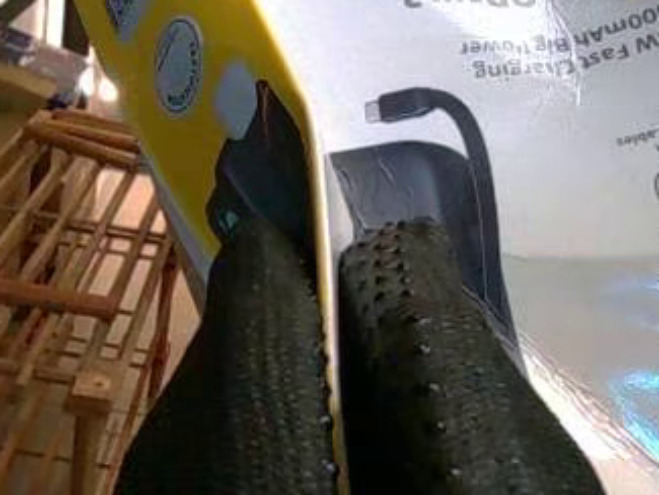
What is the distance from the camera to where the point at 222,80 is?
0.360 feet

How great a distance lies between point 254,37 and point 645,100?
2.62 inches

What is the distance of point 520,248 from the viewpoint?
0.124 meters

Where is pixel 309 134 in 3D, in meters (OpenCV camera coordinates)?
(-0.003, -0.013, 0.096)

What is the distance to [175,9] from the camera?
11.6 cm

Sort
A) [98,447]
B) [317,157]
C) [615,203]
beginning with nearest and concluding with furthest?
[317,157] < [615,203] < [98,447]

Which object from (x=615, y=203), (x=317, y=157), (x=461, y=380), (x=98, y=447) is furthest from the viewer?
(x=98, y=447)

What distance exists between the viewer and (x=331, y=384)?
74mm

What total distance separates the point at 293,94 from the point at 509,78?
4.9cm

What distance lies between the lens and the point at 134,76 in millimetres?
123

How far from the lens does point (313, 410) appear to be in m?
0.065

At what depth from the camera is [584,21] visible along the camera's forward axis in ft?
0.456

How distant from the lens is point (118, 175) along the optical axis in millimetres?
1044

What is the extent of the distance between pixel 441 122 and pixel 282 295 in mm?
61

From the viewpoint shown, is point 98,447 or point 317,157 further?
point 98,447

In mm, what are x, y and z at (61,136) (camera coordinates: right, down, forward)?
(-347, -142, 1023)

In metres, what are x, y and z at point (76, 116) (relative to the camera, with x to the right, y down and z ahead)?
(-0.344, -0.176, 1.070)

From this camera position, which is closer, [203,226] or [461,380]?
[461,380]

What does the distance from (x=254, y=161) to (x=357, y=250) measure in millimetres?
28

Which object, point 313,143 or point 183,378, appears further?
point 313,143

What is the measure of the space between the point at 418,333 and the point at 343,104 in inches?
2.46

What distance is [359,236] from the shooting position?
0.090 m

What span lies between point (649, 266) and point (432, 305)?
0.063 metres
